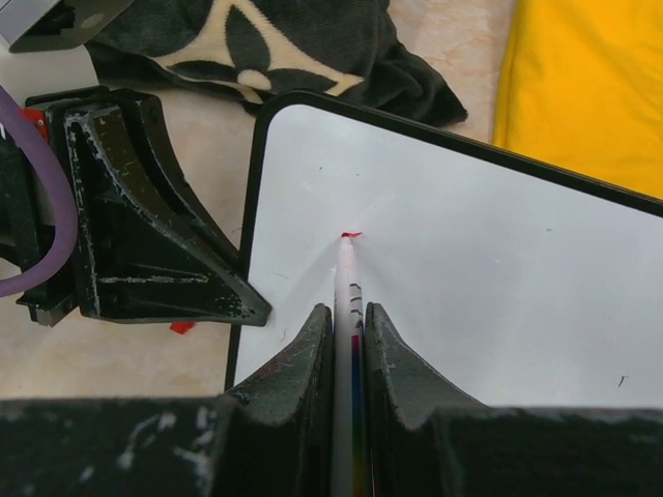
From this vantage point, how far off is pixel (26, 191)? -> I'd say 7.3 inches.
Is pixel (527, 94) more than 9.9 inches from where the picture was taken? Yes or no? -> Yes
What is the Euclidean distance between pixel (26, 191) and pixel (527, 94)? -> roughly 14.2 inches
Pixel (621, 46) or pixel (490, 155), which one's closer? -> Pixel (490, 155) is closer.
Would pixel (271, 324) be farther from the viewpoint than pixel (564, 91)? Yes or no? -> No
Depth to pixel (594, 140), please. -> Somewhere near 14.0 inches.
